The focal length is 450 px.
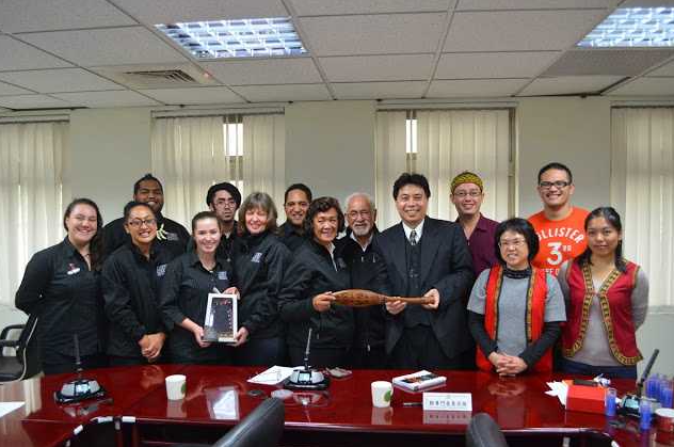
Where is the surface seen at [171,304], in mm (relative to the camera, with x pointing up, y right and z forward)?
(-486, -995, 2698)

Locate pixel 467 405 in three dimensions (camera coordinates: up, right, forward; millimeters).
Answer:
(-762, 546, 1883)

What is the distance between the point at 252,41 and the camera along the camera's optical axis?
317 cm

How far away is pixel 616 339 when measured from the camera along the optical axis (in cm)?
233

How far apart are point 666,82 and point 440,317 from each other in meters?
3.41

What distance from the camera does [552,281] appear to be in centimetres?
238

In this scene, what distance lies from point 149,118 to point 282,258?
10.2ft

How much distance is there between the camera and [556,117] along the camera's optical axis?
467 centimetres

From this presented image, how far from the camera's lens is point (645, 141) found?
473cm

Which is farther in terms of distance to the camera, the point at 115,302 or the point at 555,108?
the point at 555,108

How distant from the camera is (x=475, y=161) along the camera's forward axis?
15.8 ft

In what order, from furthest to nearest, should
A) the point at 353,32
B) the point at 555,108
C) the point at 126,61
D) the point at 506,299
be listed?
the point at 555,108 > the point at 126,61 > the point at 353,32 > the point at 506,299

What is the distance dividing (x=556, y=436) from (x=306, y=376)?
108 centimetres

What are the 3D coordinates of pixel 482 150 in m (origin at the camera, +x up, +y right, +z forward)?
(0.77, 1.55, 4.81)

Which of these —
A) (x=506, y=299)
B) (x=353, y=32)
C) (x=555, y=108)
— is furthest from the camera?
(x=555, y=108)

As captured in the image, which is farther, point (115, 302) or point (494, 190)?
point (494, 190)

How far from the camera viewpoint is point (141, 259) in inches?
114

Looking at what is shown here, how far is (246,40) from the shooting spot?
10.4ft

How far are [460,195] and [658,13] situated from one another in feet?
5.25

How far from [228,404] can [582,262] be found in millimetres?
1978

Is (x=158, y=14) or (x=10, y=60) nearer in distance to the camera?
(x=158, y=14)

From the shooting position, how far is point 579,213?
299 centimetres

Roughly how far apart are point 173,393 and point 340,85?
10.1 ft
